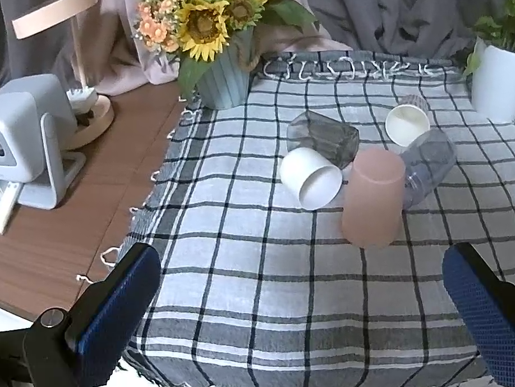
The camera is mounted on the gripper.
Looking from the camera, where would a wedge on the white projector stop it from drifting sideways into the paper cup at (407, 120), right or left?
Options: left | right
right
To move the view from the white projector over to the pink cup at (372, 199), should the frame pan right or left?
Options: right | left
right
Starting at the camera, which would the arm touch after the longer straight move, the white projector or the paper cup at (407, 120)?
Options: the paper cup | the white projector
the paper cup
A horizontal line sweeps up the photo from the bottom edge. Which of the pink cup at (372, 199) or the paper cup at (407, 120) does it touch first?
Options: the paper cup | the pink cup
the pink cup
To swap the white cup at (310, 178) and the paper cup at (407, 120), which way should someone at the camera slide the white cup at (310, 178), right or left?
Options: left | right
right
